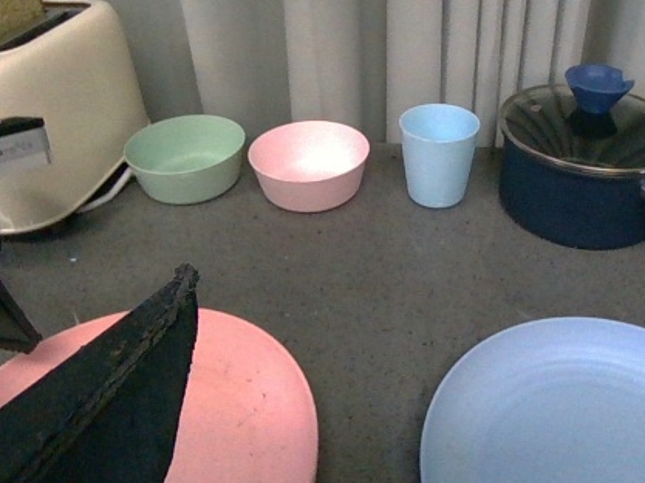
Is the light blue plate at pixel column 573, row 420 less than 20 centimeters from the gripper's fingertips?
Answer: No
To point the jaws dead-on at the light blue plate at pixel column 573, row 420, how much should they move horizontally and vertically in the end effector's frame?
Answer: 10.3 centimeters to the right, then 26.7 centimeters down
